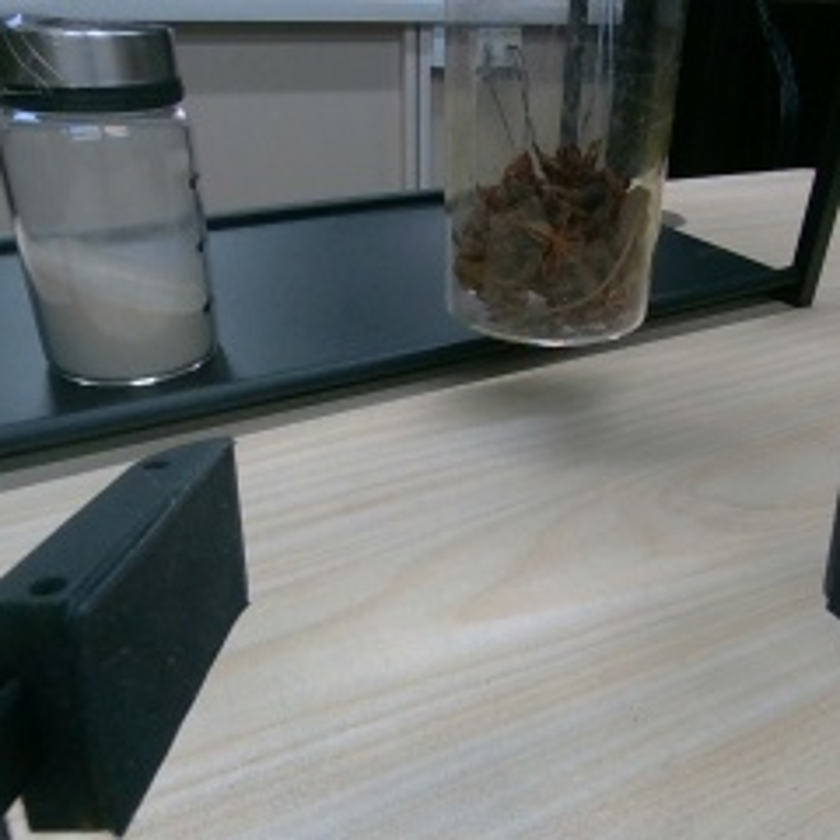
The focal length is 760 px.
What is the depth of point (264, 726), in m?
0.152
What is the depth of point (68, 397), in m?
0.245
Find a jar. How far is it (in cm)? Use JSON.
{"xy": [82, 85], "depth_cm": 20.9}
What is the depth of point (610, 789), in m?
0.142
